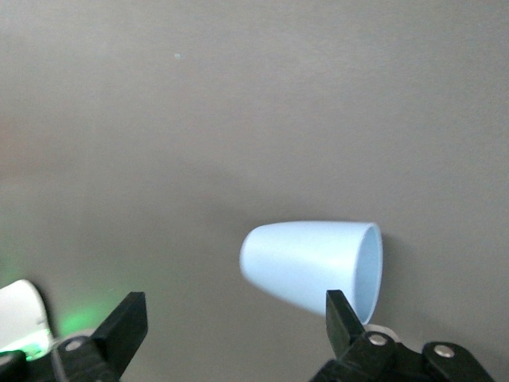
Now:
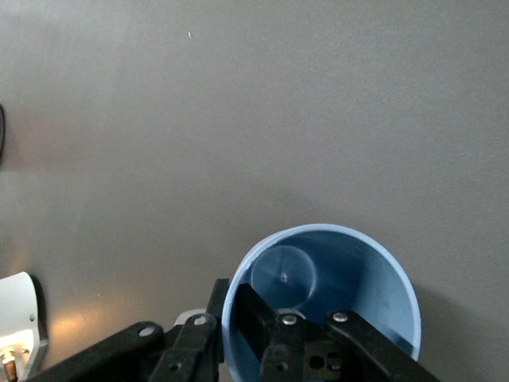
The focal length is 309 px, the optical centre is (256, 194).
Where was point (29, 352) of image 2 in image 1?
[41, 352]
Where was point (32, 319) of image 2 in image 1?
[39, 322]
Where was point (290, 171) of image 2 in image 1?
[281, 173]
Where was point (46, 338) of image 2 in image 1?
[56, 337]
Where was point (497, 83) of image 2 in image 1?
[425, 108]
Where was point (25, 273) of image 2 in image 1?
[22, 280]
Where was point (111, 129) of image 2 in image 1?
[104, 140]
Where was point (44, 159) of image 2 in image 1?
[27, 170]
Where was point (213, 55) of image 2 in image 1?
[203, 75]
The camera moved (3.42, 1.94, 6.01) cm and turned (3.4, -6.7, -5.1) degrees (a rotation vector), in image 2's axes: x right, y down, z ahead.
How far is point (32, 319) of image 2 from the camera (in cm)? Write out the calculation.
In image 1: (39, 322)
Lens distortion: small
Without the rotation = (39, 322) rotated by (-3.4, 6.7, 5.1) degrees = (74, 316)
Shift in x = 74 - 32 = 42 px
Pixels from centre = 74 - 256 = -182 px
Depth = (focal length * move right - pixels from centre * move ahead) / shift = (309 * 3.42 - (-182) * 6.01) / 42 = (1056.78 - (-1093.82)) / 42 = 2150.6 / 42 = 51.2 cm
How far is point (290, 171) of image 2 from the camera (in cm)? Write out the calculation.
In image 1: (281, 173)
Lens distortion: small
Without the rotation = (281, 173) rotated by (-3.4, 6.7, 5.1) degrees = (319, 195)
Shift in x = 319 - 290 = 29 px
Pixels from centre = 319 - 256 = 63 px
Depth = (focal length * move right - pixels from centre * move ahead) / shift = (309 * 3.42 - 63 * 6.01) / 29 = (1056.78 - 378.63) / 29 = 678.15 / 29 = 23.4 cm
